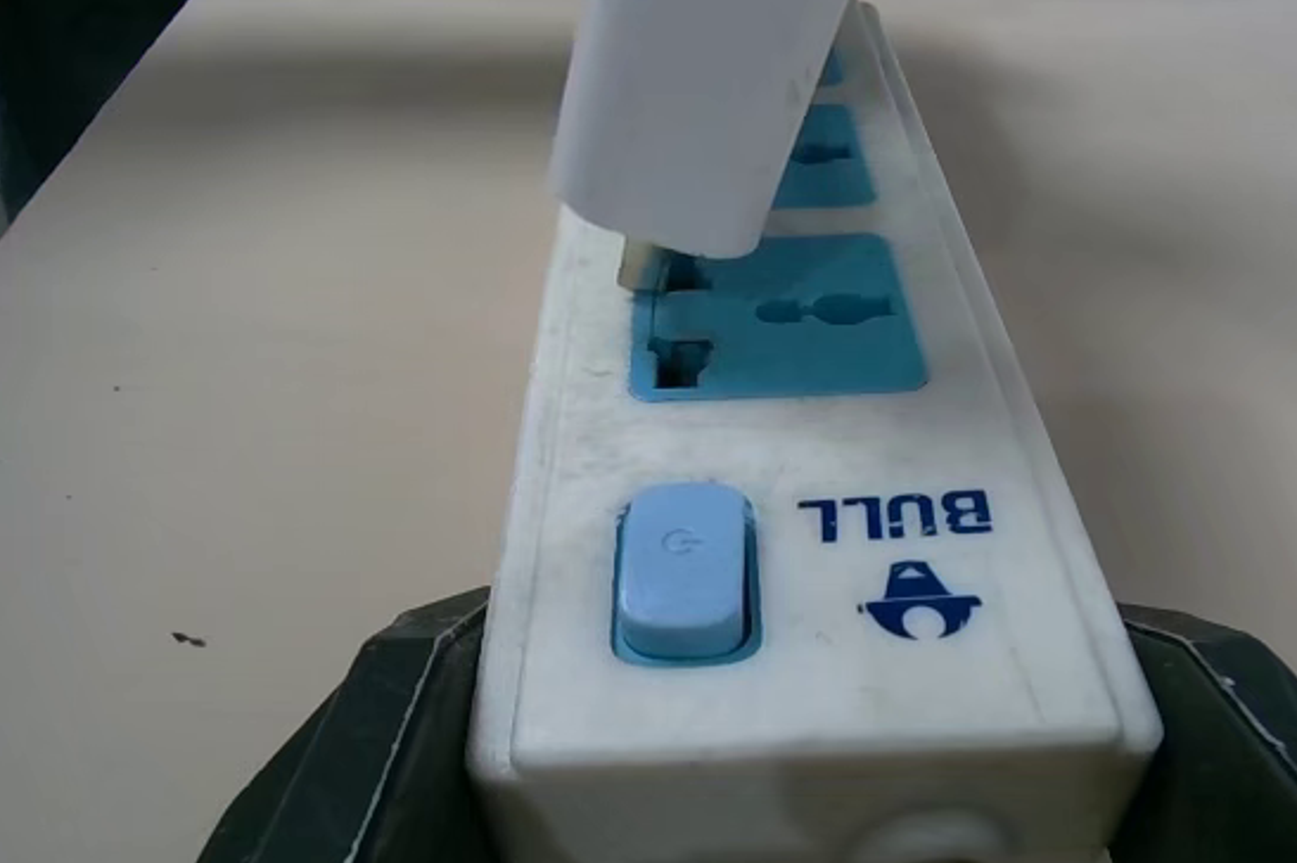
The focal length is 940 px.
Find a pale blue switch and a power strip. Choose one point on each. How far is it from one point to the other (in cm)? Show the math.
Pale blue switch: pixel (684, 555), depth ≈ 7.8 cm
Power strip: pixel (788, 676), depth ≈ 7.4 cm
Offset in the image plane ≈ 1.3 cm
Depth offset = 7.8 − 7.4 = 0.4 cm
Total distance = √(offset in the image plane² + depth offset²) = √(1.3² + 0.4²) = 1.4 cm
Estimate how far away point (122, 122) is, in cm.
21.0
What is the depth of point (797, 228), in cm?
12.2
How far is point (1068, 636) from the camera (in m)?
0.076
